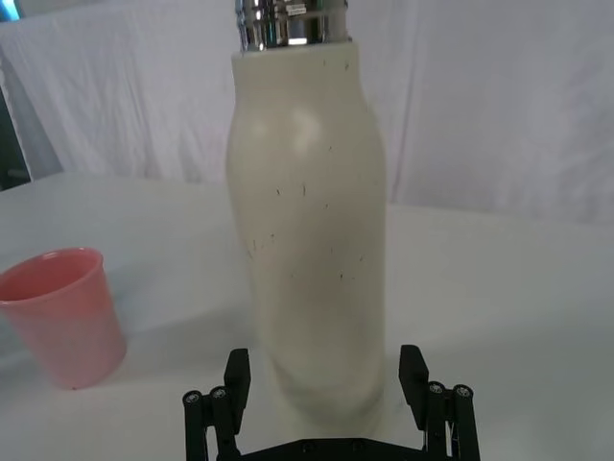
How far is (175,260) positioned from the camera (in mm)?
434

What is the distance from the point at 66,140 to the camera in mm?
871

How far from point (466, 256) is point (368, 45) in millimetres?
306

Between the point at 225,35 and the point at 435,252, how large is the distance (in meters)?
0.463

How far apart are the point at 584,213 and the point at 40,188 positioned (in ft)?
3.102

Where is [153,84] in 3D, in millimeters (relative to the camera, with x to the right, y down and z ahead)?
(-287, -279, 691)

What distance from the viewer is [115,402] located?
0.253m

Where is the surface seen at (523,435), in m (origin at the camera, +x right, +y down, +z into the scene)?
(0.119, 0.111, 0.209)

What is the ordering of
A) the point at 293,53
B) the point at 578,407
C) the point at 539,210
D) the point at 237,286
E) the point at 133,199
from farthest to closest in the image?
the point at 133,199, the point at 539,210, the point at 237,286, the point at 578,407, the point at 293,53

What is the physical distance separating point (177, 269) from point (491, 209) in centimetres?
41.5

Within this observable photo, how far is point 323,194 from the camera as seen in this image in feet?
0.444

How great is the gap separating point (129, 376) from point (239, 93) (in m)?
0.230

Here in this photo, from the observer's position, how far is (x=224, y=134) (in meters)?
0.668

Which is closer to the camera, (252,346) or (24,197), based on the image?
(252,346)

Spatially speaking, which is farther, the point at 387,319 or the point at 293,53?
the point at 387,319

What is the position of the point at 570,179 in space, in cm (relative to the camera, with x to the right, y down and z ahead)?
(32.2, -7.1, 46.3)

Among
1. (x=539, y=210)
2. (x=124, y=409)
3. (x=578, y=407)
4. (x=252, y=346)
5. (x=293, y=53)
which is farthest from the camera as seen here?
(x=539, y=210)

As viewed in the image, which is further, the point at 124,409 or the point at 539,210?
the point at 539,210

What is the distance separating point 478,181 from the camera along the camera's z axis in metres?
0.511

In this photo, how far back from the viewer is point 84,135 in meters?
0.835

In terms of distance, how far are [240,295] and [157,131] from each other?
0.514m

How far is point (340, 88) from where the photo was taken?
0.434ft

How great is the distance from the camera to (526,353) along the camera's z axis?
0.263 metres
